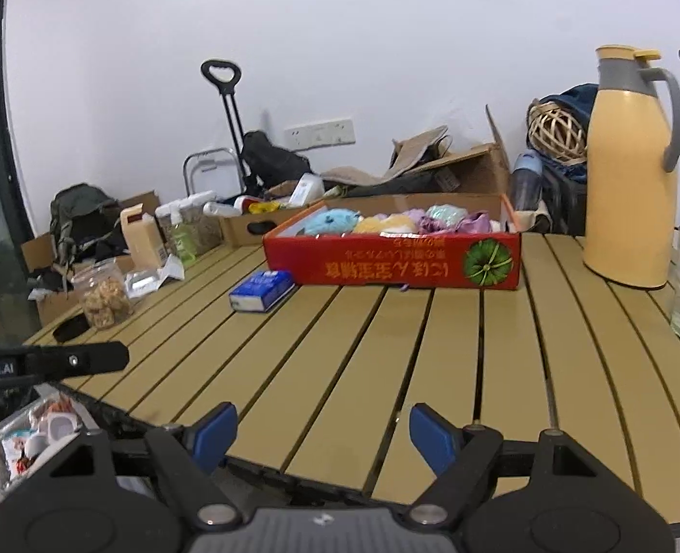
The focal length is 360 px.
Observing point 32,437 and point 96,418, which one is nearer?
point 96,418

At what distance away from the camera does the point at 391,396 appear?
0.263 meters

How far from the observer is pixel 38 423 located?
1.620 feet

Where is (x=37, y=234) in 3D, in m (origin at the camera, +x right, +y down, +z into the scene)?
(-1.580, -0.289, 1.399)

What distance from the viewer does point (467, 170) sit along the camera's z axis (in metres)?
0.752

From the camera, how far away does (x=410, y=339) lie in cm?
33.1

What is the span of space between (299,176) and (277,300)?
702mm

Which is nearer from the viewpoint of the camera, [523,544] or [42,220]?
[523,544]

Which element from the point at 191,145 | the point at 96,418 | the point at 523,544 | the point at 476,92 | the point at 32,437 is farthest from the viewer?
the point at 191,145

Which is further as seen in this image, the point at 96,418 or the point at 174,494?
the point at 96,418

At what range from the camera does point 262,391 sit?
295mm

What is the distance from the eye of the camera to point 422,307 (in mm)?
387

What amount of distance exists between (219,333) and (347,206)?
357mm

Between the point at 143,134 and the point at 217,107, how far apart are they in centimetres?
44.8

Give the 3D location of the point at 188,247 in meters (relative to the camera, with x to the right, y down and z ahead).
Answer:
(-0.317, -0.068, 0.714)

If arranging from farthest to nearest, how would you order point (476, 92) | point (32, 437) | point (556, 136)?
point (476, 92)
point (556, 136)
point (32, 437)

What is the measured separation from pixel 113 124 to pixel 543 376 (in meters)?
1.954

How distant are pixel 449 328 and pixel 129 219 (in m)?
0.684

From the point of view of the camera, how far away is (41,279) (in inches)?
47.53

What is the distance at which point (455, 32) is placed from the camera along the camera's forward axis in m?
0.916

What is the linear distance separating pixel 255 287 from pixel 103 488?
399 mm

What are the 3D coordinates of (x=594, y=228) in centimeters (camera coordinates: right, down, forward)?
(34.1, -7.6, 39.3)

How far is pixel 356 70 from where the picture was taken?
1.077 m
